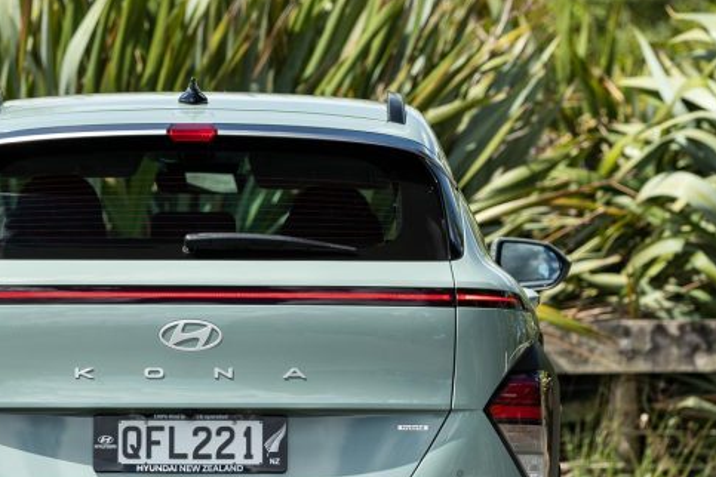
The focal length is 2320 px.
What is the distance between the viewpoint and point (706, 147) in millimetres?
11779

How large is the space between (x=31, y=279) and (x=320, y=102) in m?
1.41

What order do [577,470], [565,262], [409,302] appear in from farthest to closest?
1. [577,470]
2. [565,262]
3. [409,302]

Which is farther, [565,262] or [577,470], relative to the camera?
[577,470]

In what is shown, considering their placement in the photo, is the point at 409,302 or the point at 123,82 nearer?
the point at 409,302

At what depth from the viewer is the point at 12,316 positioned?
5.67 meters

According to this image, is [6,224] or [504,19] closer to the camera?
[6,224]

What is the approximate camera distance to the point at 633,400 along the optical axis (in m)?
11.0

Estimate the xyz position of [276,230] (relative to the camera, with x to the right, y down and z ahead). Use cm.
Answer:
(-21, -2, 602)

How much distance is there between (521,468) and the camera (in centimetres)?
582

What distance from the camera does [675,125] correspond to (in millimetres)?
11760

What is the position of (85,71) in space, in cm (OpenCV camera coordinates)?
(-131, -80, 1116)

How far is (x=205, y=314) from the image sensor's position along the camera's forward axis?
18.7 feet

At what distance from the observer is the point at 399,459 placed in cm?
569

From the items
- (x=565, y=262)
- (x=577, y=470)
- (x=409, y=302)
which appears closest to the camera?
(x=409, y=302)

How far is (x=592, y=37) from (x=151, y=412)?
33.9ft

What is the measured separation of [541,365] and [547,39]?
8.57 meters

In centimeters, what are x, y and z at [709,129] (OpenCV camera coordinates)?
(180, -56, 1188)

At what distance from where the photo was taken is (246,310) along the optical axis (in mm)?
5713

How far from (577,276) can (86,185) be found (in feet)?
19.0

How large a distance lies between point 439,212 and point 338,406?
0.67 meters

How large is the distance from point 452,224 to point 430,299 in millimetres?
341

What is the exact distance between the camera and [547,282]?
6.89 metres
